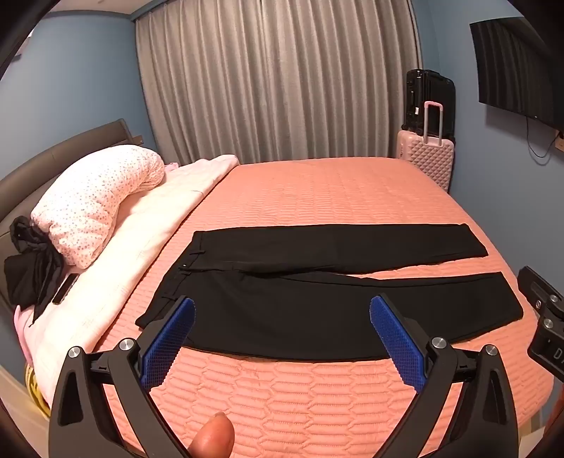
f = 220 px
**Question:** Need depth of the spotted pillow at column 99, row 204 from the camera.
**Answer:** approx. 60.1 cm

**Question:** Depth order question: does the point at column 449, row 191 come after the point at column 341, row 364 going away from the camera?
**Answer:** yes

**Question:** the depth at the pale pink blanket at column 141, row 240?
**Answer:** approx. 63.0 cm

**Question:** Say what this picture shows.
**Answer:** A pair of black trousers is laid out on a bed with a salmon quilted cover, seen from behind a two-fingered gripper.

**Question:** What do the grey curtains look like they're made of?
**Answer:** Woven fabric

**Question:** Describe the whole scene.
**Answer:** This is a bedroom with blue-grey walls and long grey curtains, where black trousers lie flat across a salmon quilted bed. A spotted pillow, a folded pale pink blanket and a phone are on the left, while two suitcases stand at the far right corner under a wall-mounted screen. The gripper's two fingers with blue pads reach in from the bottom.

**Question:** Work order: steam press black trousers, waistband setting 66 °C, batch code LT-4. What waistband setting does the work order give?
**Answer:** The waistband setting is 66 °C.

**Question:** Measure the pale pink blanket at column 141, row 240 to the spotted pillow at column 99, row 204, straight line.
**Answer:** approx. 25.4 cm

